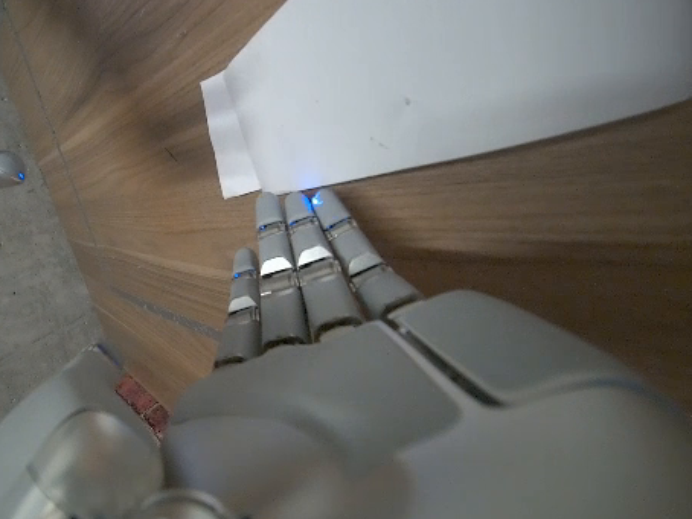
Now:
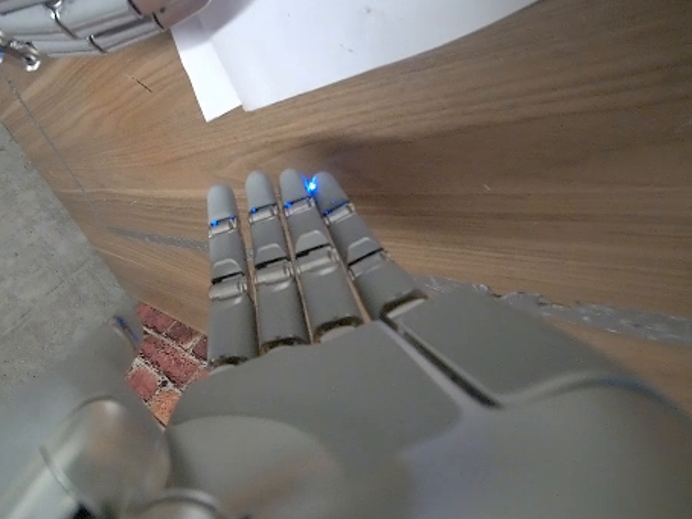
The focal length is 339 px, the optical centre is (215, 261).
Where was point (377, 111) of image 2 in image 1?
[412, 220]
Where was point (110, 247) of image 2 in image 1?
[109, 307]
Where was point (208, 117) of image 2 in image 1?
[226, 195]
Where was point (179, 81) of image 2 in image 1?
[204, 155]
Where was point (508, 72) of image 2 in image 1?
[580, 202]
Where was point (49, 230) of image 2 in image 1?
[53, 277]
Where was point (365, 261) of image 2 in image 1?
moved
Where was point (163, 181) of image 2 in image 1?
[173, 252]
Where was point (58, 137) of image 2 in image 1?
[84, 190]
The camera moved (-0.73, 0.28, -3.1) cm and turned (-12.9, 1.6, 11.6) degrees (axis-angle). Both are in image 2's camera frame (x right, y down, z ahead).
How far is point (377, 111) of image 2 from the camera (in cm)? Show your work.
Same point in image 1: (412, 220)
Lens distortion: small, but non-square pixels can throw off triangulation
Depth ≈ 19.3 cm
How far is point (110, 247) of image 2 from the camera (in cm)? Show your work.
Same point in image 1: (109, 307)
Lens distortion: small
Corrected for the turn = (109, 307) rotated by (12.9, -1.6, -11.6) degrees = (104, 252)
Shift in x = 104 - 110 = -6 px, too small to triangulate
Depth ≈ 78.1 cm
